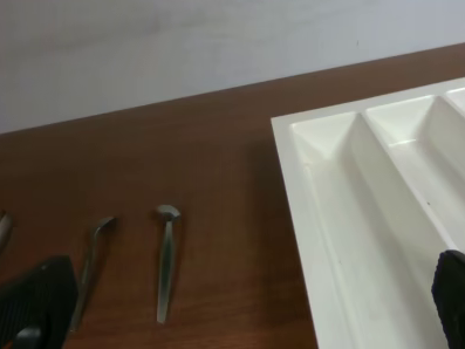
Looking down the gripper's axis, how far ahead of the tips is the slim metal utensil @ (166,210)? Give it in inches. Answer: 9.8 in.
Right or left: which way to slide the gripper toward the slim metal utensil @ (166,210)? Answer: Left.
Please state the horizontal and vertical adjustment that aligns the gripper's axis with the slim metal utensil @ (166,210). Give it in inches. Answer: Left by 3.7 in / down by 6.5 in.
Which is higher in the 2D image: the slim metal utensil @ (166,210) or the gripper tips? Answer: The slim metal utensil @ (166,210).
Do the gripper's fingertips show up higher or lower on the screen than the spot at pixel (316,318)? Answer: Higher.
